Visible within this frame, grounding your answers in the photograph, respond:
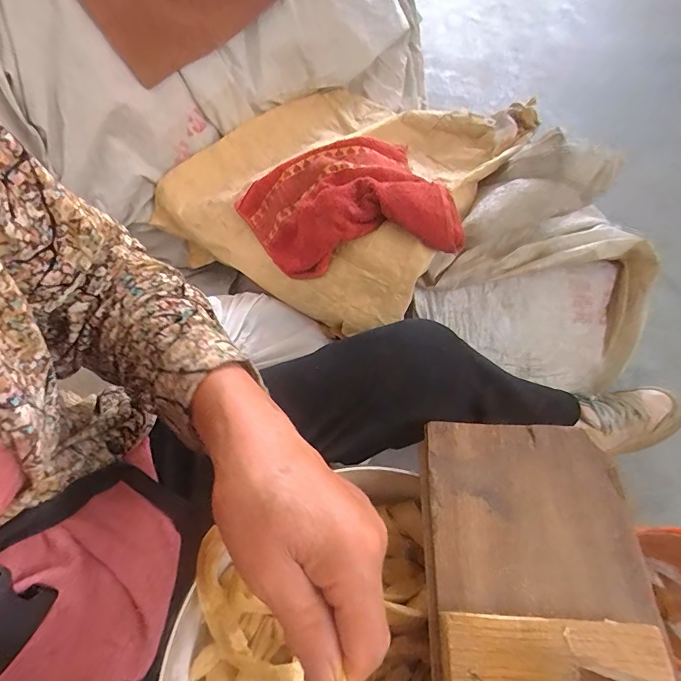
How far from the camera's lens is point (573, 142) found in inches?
19.16

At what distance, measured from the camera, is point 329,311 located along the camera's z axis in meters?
0.560

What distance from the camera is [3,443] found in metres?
0.201

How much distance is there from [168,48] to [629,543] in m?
0.884

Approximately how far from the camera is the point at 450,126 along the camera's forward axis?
0.616 meters

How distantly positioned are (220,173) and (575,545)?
0.742 meters

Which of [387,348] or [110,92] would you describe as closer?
[387,348]

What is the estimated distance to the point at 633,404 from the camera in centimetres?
59.5

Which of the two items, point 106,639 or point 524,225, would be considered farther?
point 524,225

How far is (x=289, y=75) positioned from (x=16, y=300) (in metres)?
0.730

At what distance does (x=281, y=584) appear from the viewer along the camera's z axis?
17.3 cm

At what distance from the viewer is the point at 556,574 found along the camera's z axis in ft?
1.011

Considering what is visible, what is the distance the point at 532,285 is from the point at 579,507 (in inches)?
12.28

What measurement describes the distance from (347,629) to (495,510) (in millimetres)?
199

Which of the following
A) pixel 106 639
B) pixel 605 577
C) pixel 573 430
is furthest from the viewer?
pixel 573 430

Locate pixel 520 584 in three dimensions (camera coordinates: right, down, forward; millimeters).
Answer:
(132, 178, 304)

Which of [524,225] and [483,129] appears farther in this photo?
[483,129]

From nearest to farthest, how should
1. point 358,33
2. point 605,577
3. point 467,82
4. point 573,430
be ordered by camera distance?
point 605,577
point 573,430
point 358,33
point 467,82

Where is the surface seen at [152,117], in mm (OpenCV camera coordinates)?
(-322, -381, 713)

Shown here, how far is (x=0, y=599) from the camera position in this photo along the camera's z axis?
0.198m

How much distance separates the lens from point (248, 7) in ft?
2.405

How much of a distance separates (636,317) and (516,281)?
0.226m

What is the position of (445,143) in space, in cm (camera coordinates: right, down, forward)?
(15.6, -29.4, 62.1)
